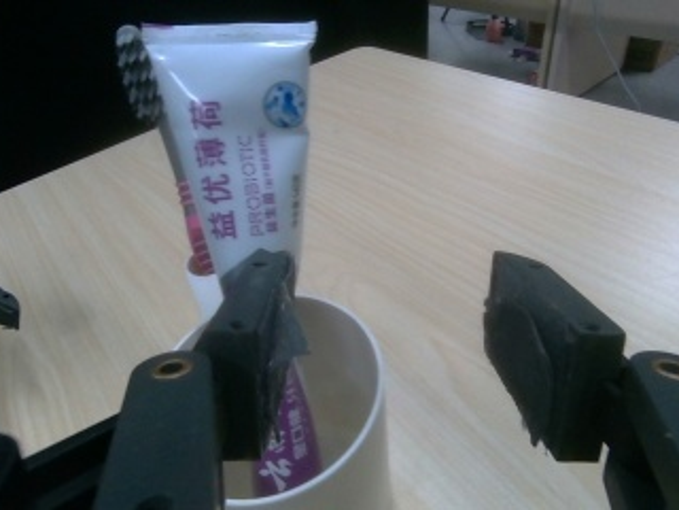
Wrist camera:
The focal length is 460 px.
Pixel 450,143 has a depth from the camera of 17 inches.
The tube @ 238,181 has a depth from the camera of 5 inches.
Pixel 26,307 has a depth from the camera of 13 inches.
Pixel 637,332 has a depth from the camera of 10 inches.
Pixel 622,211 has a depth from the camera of 13 inches.
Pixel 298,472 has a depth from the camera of 6 inches.
